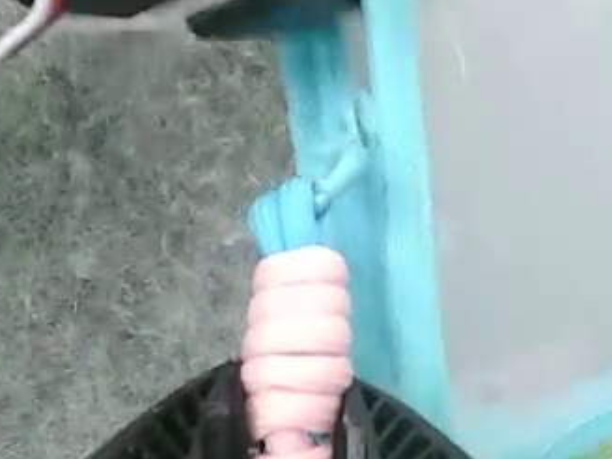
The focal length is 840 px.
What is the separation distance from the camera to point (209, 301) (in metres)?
0.240

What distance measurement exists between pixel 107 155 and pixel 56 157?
0.013 metres

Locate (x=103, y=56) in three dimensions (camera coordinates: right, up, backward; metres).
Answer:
(-0.057, 0.048, -0.243)

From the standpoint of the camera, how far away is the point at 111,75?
243mm

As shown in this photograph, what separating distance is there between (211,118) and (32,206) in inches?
2.18

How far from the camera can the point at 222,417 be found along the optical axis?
11.9 cm

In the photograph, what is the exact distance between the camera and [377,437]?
0.386 ft

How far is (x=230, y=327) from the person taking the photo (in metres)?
0.240

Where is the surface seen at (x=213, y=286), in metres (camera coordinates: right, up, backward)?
(-0.026, -0.016, -0.241)

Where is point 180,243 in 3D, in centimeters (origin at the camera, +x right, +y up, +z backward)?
(-3.6, -0.4, -24.0)

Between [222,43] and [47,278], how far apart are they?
84 mm

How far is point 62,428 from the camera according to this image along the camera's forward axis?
0.228m

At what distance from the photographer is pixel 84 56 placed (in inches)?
9.53

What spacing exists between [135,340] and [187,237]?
3.2 centimetres

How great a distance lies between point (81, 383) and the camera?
0.230 metres

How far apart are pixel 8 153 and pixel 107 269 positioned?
1.60 inches

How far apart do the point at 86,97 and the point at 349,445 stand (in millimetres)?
153

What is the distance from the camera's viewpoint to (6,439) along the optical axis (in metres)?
0.224
